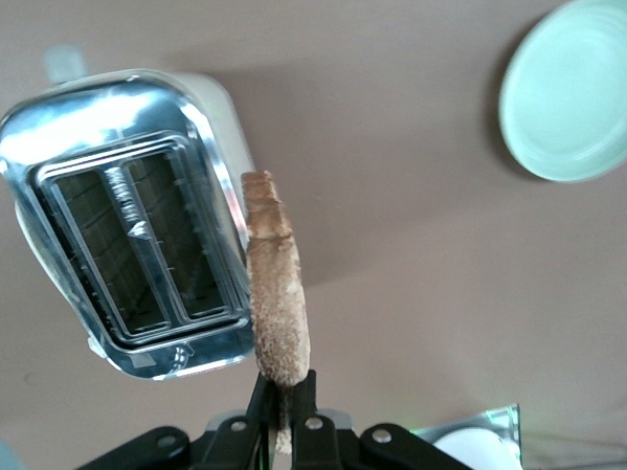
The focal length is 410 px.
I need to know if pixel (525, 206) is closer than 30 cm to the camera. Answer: No
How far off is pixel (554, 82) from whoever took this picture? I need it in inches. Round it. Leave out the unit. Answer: 19
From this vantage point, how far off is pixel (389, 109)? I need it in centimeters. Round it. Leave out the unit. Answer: 47
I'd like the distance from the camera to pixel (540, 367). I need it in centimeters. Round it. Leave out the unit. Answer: 64
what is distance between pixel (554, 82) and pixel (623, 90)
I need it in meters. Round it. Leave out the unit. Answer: 0.09
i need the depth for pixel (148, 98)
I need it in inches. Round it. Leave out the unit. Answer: 11
